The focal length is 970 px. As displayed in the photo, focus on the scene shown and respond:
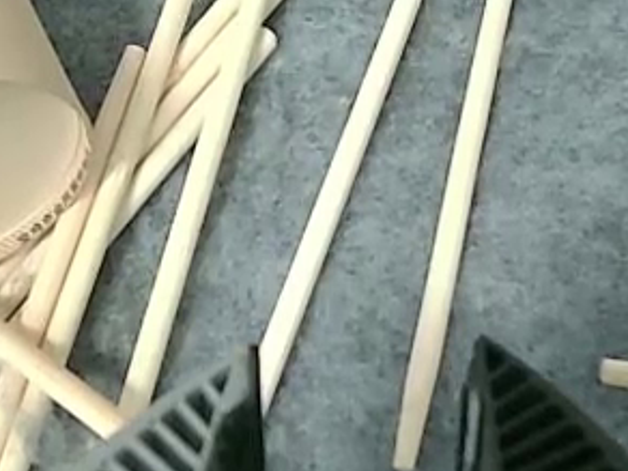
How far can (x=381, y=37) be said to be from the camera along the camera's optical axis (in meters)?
0.213

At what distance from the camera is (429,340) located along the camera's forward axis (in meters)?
0.180

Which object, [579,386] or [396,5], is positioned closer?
[579,386]

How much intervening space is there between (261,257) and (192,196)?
0.060 ft

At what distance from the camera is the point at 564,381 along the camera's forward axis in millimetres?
176

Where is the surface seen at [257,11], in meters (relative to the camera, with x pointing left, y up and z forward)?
(0.012, 0.048, 0.212)

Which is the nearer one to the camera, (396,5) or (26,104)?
(26,104)

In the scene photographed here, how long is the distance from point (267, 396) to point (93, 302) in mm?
43

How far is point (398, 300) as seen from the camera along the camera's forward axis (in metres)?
0.188

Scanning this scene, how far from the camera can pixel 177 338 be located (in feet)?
0.631

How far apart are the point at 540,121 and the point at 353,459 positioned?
7.8 cm

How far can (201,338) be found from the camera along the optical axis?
0.192 meters

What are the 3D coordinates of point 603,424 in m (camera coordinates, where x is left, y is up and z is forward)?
(-0.052, -0.034, 0.171)

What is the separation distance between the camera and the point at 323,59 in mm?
213

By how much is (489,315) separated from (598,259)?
0.94 inches

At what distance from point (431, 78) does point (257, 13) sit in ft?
0.132

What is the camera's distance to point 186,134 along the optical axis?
20.5cm

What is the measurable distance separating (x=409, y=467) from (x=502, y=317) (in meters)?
0.034

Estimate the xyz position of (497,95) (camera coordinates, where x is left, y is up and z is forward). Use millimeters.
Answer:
(-38, 29, 202)

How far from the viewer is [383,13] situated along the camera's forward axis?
0.215 meters
